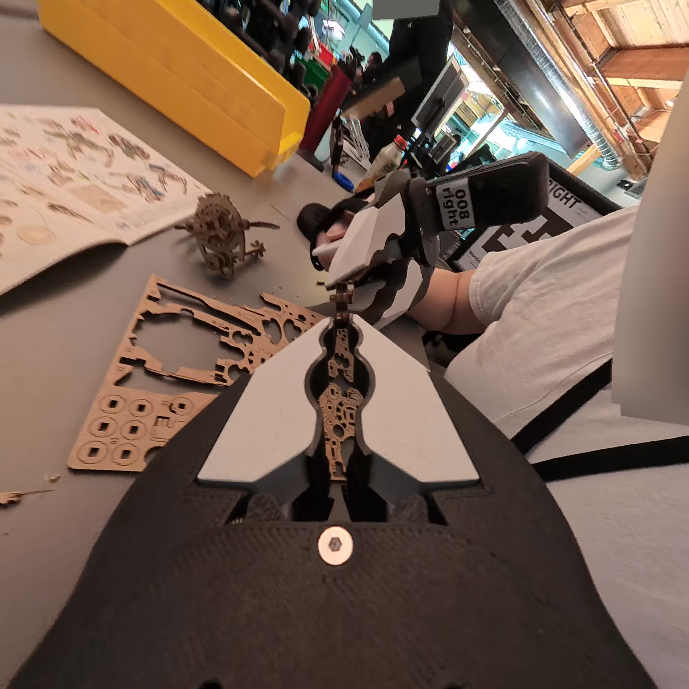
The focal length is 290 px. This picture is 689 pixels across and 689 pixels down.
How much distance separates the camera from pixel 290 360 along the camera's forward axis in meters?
0.102

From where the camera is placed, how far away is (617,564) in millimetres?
202

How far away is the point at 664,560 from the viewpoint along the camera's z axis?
18.4cm

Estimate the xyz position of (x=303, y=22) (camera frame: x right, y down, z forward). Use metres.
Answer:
(-0.130, -1.016, 0.912)

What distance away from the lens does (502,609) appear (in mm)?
43

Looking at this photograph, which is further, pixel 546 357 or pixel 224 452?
pixel 546 357

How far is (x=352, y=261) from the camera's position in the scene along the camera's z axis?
0.535ft

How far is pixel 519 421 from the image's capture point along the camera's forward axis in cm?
28.4

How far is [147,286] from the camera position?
0.637ft

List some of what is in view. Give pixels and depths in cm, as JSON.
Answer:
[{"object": "partly built wooden model", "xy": [220, 235], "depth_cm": 23.2}, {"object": "yellow bin", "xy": [186, 74], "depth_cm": 34.4}, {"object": "open instruction booklet", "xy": [74, 179], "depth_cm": 22.0}]

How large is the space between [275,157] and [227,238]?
23.1cm

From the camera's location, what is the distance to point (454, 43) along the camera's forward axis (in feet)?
16.189

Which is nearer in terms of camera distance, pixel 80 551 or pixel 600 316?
pixel 80 551

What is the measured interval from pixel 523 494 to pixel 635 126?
7694 mm

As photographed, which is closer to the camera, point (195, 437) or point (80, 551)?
point (195, 437)

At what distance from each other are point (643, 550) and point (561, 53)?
7090 millimetres

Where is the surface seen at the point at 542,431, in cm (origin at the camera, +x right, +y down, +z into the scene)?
(18.1, 8.0, 26.5)

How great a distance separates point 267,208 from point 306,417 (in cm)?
38.3
